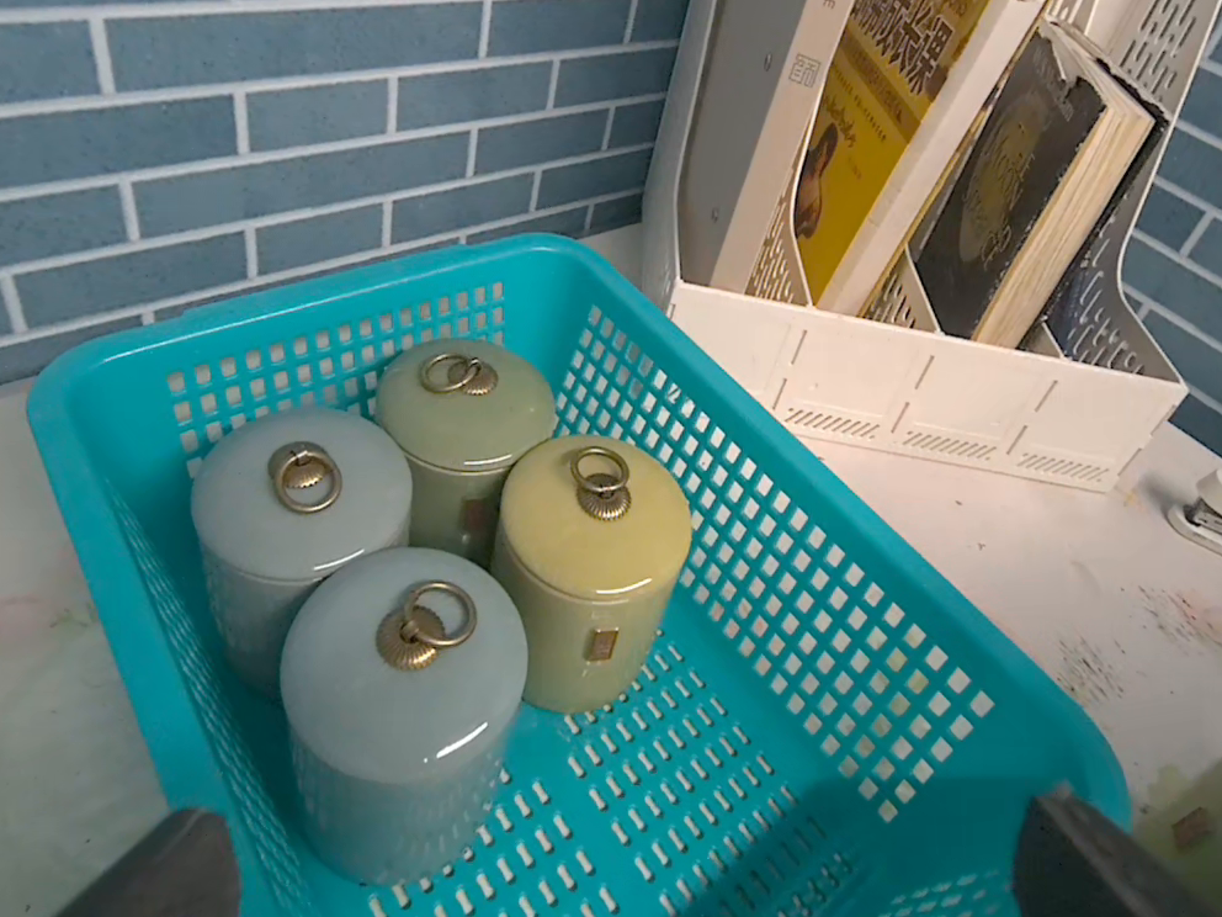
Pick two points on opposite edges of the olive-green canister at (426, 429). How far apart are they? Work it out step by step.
Physical size ≈ 6.4 cm
Opposite edges: (376, 404), (509, 470)
Size in the image = √((509 − 376)² + (470 − 404)²) = 148 px
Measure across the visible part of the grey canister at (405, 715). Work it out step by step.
Physical size ≈ 7.1 cm
Opposite edges: (286, 715), (515, 715)
Size in the image = 515 − 286 = 229 px
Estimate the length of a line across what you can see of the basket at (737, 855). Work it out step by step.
Physical size ≈ 30.3 cm
Opposite edges: (109, 639), (995, 629)
Size in the image = √((995 − 109)² + (639 − 629)²) = 886 px
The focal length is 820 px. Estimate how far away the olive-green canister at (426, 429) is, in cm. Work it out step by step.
Distance from the camera = focal length × physical size / size in the image = 820 × 6.4 / 148 = 35.5 cm
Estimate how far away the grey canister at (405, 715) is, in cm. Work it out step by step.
Distance from the camera = focal length × physical size / size in the image = 820 × 7.1 / 229 = 25.4 cm
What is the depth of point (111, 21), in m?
0.395
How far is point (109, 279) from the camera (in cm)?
46.5
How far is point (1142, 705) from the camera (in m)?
0.446
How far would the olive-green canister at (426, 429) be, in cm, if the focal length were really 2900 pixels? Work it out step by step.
Distance from the camera = focal length × physical size / size in the image = 2900 × 6.4 / 148 = 125.4 cm
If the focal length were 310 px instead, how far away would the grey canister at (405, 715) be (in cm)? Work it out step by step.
Distance from the camera = focal length × physical size / size in the image = 310 × 7.1 / 229 = 9.6 cm
